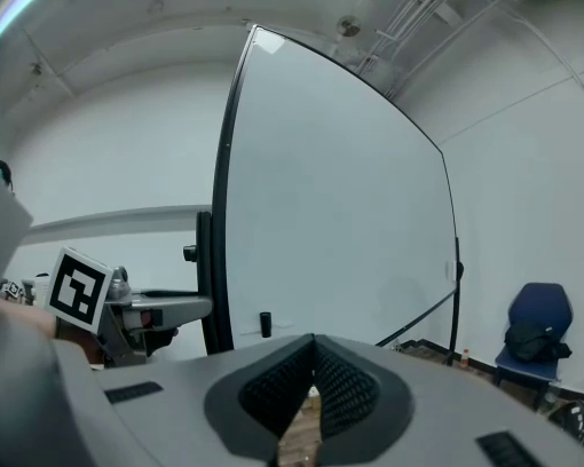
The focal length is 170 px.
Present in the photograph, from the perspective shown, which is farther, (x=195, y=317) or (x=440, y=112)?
(x=440, y=112)

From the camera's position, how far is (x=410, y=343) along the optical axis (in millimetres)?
1402

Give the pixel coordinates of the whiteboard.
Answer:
(338, 208)

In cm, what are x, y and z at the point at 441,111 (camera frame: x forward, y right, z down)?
(120.2, 148.3, -132.9)

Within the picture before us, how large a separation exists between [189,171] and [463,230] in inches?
91.50

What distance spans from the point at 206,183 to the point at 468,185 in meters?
2.161

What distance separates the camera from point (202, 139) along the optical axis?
4.081 ft

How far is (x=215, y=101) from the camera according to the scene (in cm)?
130.5

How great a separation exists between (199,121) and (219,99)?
297mm

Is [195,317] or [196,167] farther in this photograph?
[196,167]

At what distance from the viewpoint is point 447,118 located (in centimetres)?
115.9

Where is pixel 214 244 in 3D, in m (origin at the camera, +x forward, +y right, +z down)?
(0.241, -0.111, 0.014)

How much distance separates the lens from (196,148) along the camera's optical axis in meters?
1.228

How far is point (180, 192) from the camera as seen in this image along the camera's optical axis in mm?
1181

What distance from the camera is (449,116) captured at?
44.33 inches

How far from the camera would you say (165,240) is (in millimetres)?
1172

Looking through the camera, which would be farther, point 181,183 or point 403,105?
point 403,105

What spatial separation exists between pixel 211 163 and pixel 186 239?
59.3 cm
